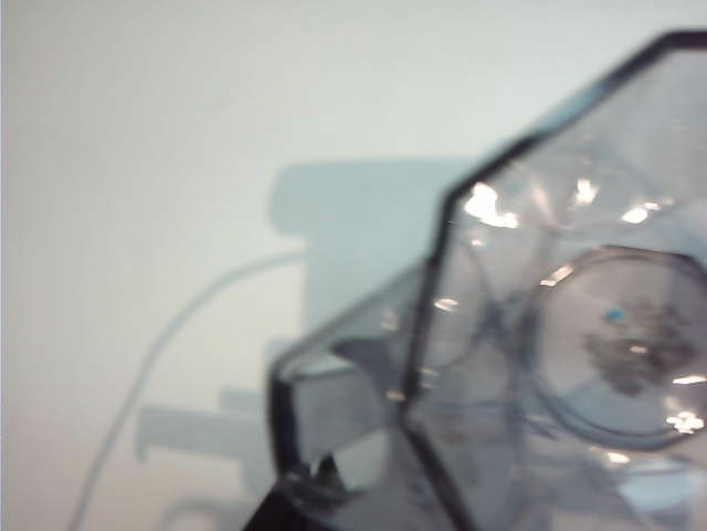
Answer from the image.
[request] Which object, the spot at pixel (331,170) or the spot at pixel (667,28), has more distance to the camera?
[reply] spot at pixel (331,170)
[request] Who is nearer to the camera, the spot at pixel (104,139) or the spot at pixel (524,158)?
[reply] spot at pixel (524,158)
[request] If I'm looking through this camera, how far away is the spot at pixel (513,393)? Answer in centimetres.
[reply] 15.8
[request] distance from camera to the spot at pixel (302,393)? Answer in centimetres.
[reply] 18.5
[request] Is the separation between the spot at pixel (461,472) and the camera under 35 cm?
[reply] yes
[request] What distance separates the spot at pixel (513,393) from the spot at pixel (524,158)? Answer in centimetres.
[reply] 7.6
